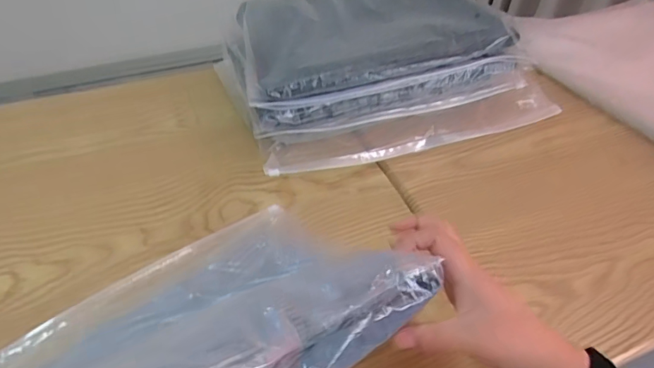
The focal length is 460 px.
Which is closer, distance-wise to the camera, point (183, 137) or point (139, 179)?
point (139, 179)

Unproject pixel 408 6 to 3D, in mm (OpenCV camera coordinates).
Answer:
(117, -255, 660)

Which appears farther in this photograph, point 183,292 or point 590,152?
point 590,152

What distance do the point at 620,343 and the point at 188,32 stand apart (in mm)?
2275

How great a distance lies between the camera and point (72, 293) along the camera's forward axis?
1.453 ft

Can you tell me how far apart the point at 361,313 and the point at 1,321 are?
0.347 m

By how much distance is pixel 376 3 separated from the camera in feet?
2.189

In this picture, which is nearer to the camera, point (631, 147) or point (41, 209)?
point (41, 209)

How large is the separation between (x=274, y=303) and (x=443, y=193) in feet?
1.067

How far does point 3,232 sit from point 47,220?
1.66 inches

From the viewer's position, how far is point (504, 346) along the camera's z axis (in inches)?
12.62

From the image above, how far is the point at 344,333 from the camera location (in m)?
0.285

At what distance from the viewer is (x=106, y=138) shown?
1.964 ft

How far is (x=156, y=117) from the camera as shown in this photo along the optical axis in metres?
0.634

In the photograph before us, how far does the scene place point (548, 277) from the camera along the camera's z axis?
0.479 m

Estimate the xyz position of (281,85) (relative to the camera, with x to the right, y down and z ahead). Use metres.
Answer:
(-0.054, -0.115, 0.534)

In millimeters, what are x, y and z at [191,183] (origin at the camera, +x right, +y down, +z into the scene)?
(-164, -1, 550)

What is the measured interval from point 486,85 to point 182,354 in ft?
1.791

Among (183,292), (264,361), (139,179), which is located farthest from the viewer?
(139,179)

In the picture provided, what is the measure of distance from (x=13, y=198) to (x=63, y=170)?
0.204ft

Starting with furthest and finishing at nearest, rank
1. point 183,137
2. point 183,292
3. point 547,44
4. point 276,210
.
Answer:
point 547,44 > point 183,137 > point 276,210 > point 183,292

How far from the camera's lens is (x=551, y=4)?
1513 millimetres

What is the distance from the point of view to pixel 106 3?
2.107 metres
